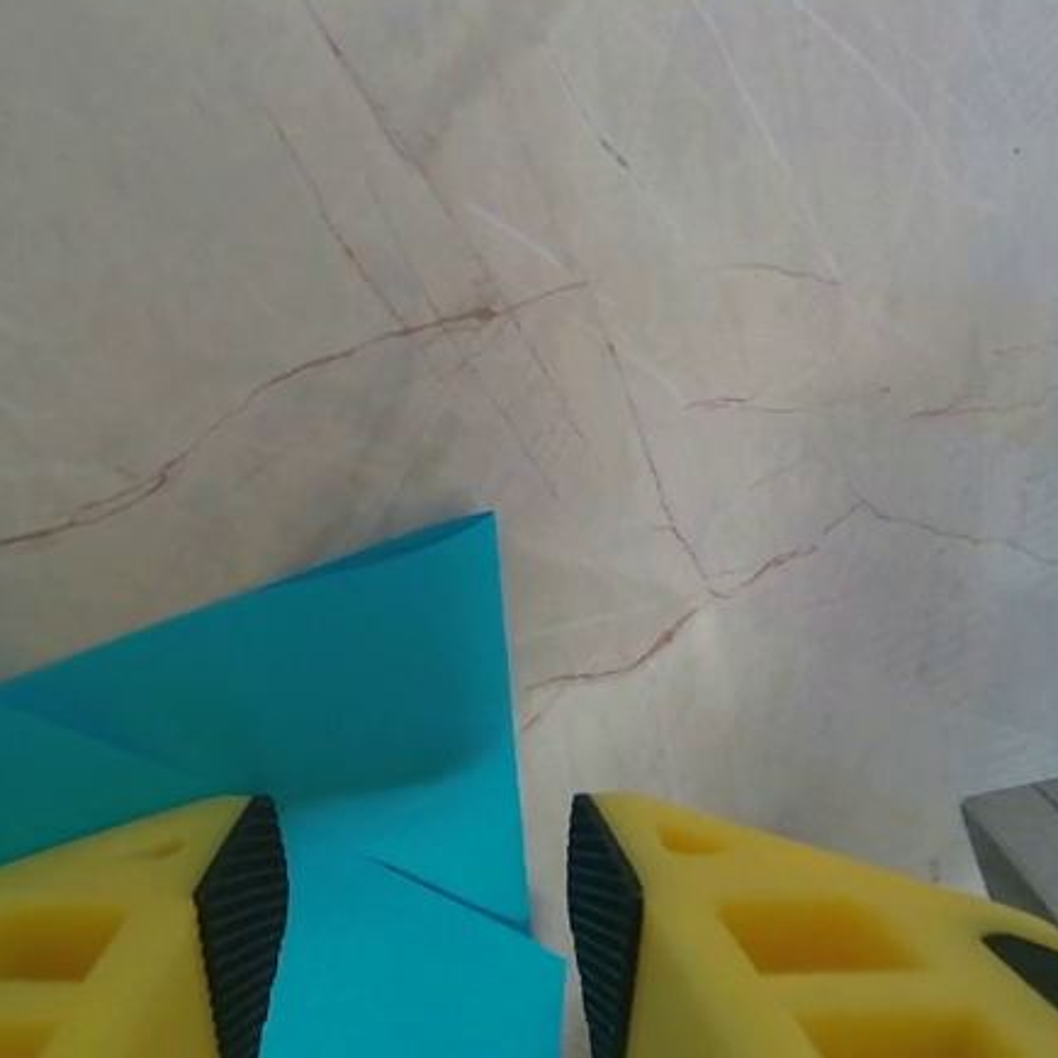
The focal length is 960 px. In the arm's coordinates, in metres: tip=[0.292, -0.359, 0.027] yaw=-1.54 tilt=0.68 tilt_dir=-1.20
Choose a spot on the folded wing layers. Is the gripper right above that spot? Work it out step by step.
Folded wing layers: pixel (351, 696)
Going straight down, the gripper lands at: (374, 807)
Gap right in the image: about -0.003 m
Gap up in the image: about 0.013 m
Image right, in the arm's axes = (cos(yaw), sin(yaw)) = (cos(-1.54), sin(-1.54)) = (0.031, -1.000)
Image up, in the arm's axes = (-sin(yaw), cos(yaw)) = (1.000, 0.031)
Move = gap right * image right + gap up * image up = -0.003 * (0.031, -1.000) + 0.013 * (1.000, 0.031) = (0.013, 0.003) m
Target = tip + move = (0.292, -0.359) + (0.013, 0.003) = (0.305, -0.356) m
Distance to move = sqrt(0.013^2 + 0.003^2) = 0.013 m
Lined up (within 0.02 m)? 0.013 < 0.02, so yes
